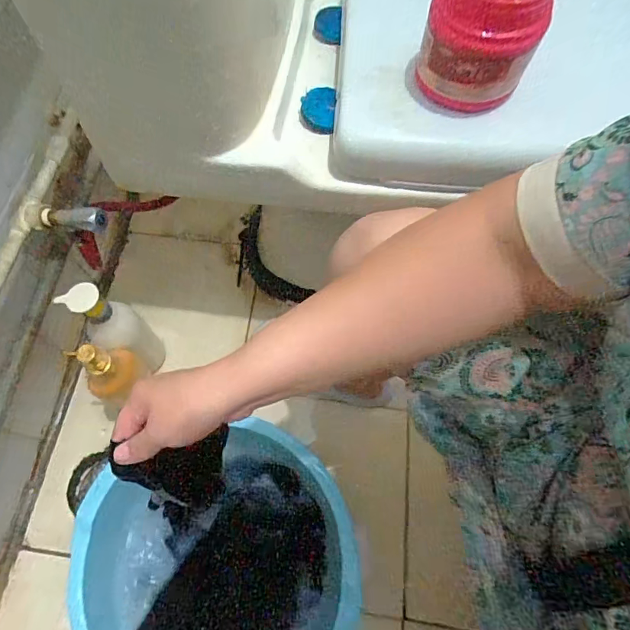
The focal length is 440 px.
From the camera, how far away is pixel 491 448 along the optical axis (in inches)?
15.90

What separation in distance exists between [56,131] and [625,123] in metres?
0.673

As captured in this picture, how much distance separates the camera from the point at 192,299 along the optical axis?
839mm

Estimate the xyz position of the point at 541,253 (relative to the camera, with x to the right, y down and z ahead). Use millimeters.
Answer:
(134, -38, 274)

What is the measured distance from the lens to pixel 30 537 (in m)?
0.677

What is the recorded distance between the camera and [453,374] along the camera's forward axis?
1.242ft

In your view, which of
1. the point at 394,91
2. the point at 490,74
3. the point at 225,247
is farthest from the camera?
the point at 225,247

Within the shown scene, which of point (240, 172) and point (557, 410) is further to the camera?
point (240, 172)

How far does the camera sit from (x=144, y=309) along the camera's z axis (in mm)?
798

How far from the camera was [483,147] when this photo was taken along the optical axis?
2.126ft

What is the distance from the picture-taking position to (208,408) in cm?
29.7

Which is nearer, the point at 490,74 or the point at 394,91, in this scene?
the point at 490,74

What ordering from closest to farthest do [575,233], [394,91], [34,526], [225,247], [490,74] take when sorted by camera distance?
[575,233]
[490,74]
[394,91]
[34,526]
[225,247]

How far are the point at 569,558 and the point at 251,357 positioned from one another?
277mm

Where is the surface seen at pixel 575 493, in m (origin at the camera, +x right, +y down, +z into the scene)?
(0.188, 0.129, 0.344)

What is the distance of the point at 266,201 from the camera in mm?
506

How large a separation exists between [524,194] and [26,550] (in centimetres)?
83.1

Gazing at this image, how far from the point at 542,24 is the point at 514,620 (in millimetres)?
484

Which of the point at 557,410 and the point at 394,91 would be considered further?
the point at 394,91

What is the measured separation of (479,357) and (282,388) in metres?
0.166

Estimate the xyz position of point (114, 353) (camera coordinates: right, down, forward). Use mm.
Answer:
(-296, 56, 621)

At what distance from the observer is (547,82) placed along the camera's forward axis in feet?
1.964

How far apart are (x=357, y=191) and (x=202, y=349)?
0.487 metres
